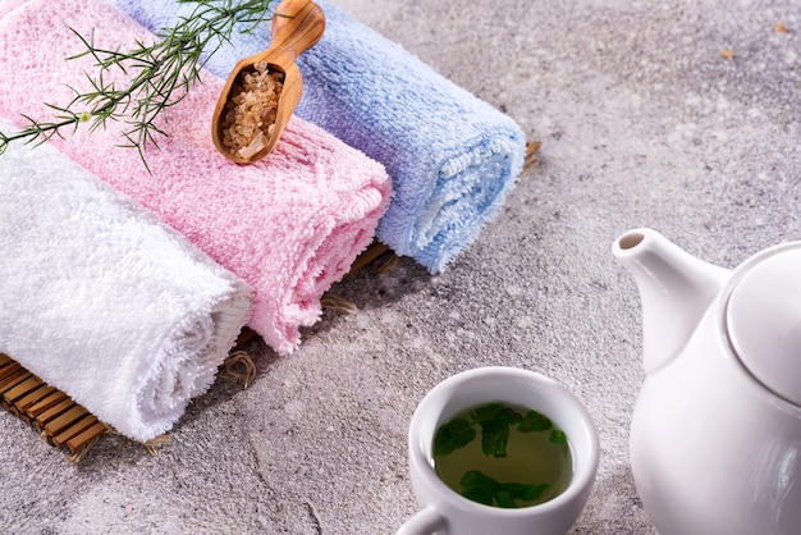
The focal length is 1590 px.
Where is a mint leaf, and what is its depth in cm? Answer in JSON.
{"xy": [498, 490], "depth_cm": 63.1}
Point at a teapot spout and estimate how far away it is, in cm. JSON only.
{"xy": [667, 291], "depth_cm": 63.0}
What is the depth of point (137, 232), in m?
0.728
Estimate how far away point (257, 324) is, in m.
0.760
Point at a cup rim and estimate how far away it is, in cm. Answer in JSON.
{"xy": [477, 507], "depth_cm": 60.5}
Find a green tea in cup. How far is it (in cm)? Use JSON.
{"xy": [503, 456], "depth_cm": 64.3}
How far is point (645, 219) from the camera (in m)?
0.854
